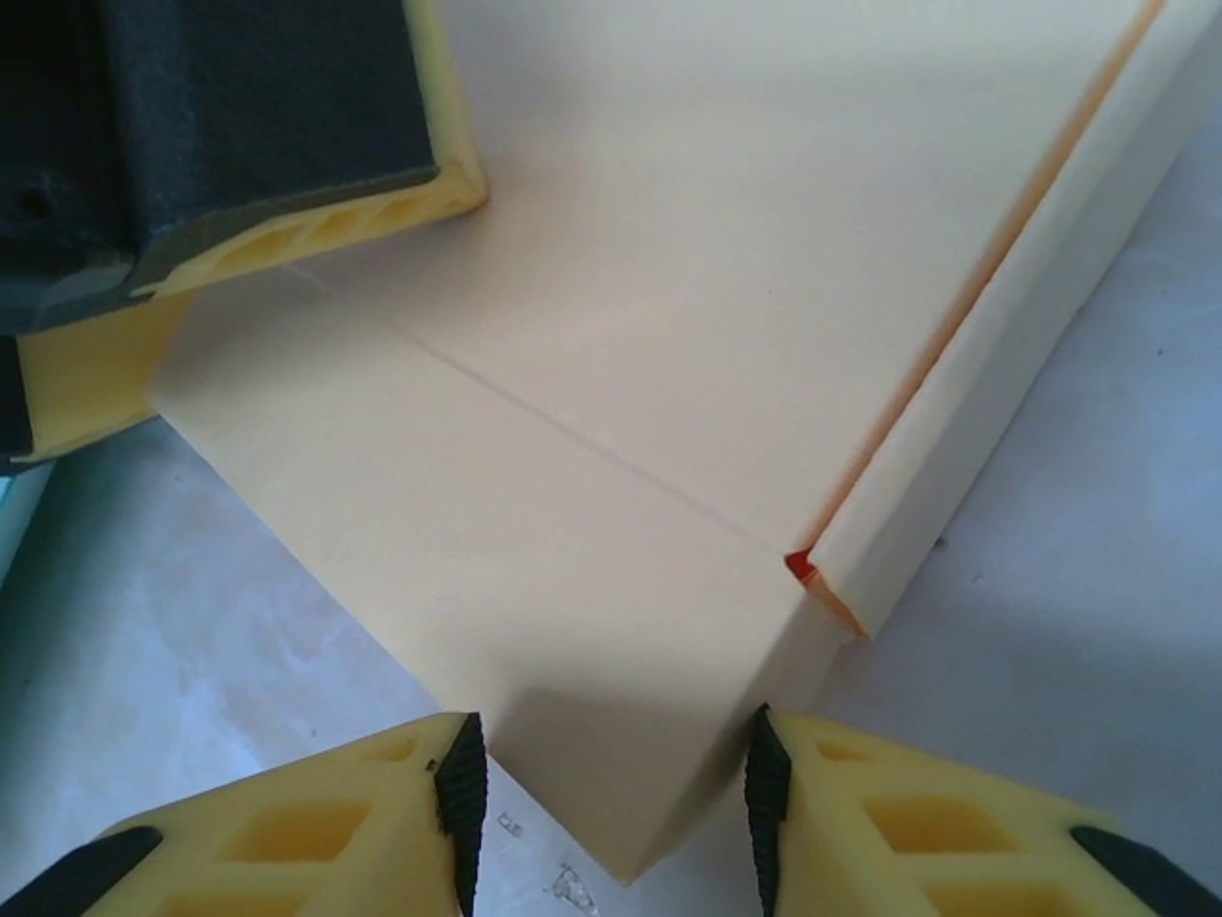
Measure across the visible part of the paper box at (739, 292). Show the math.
Actual span ≈ 11.5 cm
Edge pixels: (454, 58), (971, 482)
Span in pixels = √((971 - 454)² + (482 - 58)²) = 669 px
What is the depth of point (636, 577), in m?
0.10
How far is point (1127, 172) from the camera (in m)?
0.10
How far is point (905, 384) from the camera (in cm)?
8.7
